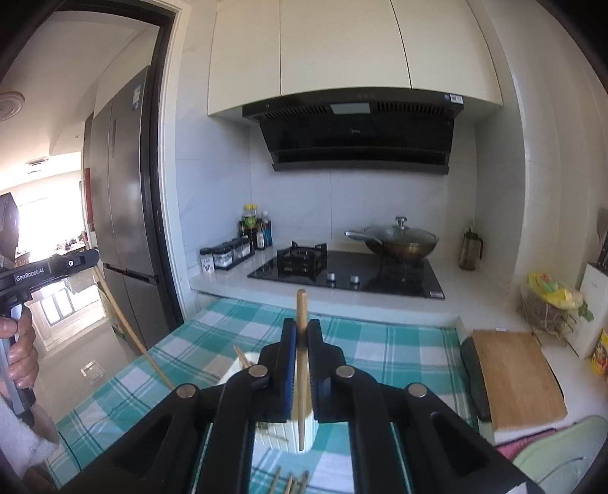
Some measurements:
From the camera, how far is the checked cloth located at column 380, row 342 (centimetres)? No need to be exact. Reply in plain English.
The distance between the lens and the checked cloth located at column 380, row 342 is 59 centimetres.
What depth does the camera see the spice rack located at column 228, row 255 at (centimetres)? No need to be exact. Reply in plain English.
Relative to the camera, the spice rack located at column 228, row 255 sits at a depth of 102 centimetres.
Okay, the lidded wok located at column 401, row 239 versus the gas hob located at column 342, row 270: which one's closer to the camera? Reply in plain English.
Comparing the lidded wok located at column 401, row 239 with the gas hob located at column 342, row 270, the nearer to the camera is the lidded wok.
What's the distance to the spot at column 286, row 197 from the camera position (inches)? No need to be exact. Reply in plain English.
The spot at column 286, row 197 sits 50 inches from the camera.
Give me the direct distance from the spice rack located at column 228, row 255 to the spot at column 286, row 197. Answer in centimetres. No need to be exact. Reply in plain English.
The 3D distance between the spice rack located at column 228, row 255 and the spot at column 286, row 197 comes to 48 centimetres.
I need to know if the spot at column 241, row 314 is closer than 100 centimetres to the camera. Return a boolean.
True
